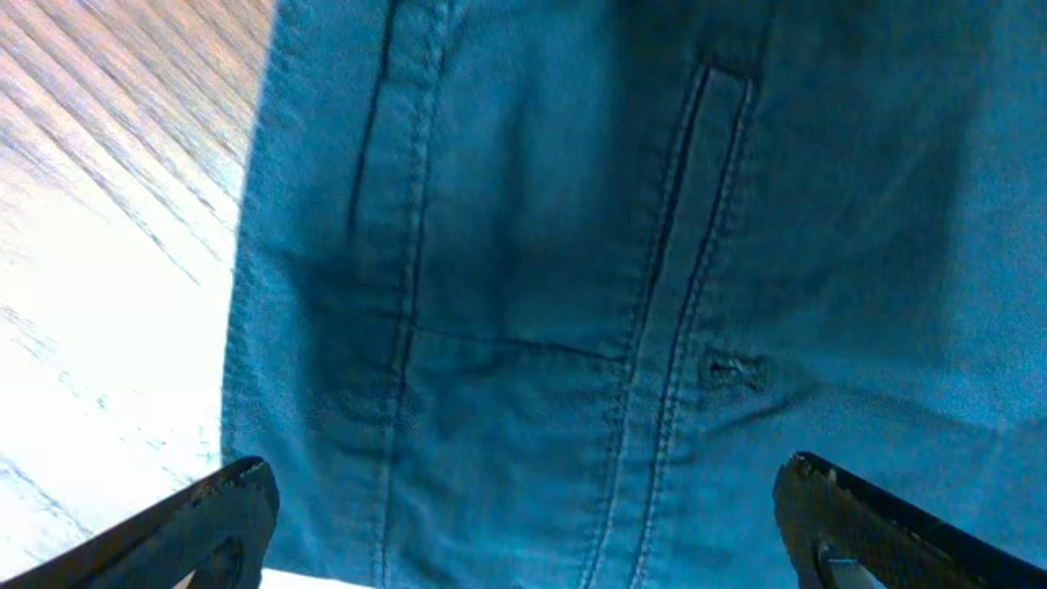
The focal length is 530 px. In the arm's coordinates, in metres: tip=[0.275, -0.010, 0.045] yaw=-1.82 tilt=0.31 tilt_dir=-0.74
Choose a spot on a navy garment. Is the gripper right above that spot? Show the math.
Navy garment: pixel (642, 259)
Where the gripper would land: (493, 374)
Error right in the picture: about 0.042 m
Error up in the picture: about 0.033 m
Picture right, in the arm's axes = (cos(yaw), sin(yaw)) = (cos(-1.82), sin(-1.82)) = (-0.247, -0.969)
Picture up, in the arm's axes = (-sin(yaw), cos(yaw)) = (0.969, -0.247)
Move = error right * picture right + error up * picture up = 0.042 * (-0.247, -0.969) + 0.033 * (0.969, -0.247) = (0.022, -0.049) m
New position = tip + move = (0.275, -0.010) + (0.022, -0.049) = (0.297, -0.059) m
Distance to move = sqrt(0.022^2 + (-0.049)^2) = 0.054 m
Lined up (within 0.02 m)? 0.054 >= 0.02, so no
